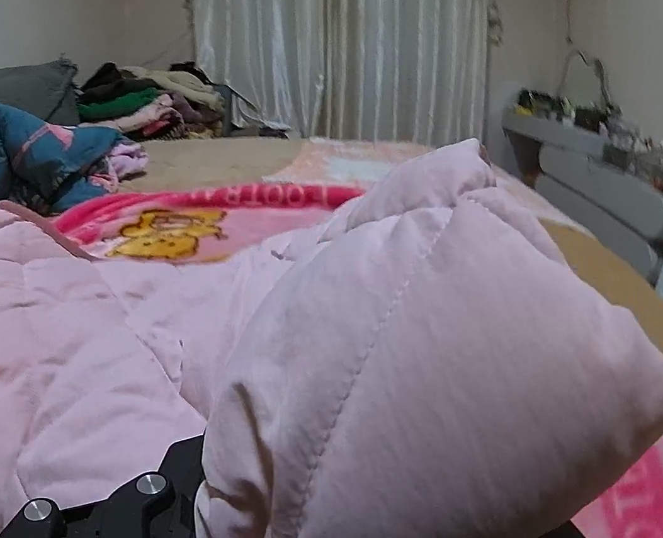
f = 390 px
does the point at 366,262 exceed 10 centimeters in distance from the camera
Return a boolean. False
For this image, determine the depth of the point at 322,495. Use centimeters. The depth is 5.7 centimeters.
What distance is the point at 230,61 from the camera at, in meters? About 2.457 meters.
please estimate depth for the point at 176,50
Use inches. Its depth is about 95.2 inches.
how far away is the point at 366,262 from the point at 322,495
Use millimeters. It comes to 44 millimeters.
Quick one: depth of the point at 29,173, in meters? Depth: 0.720 meters.
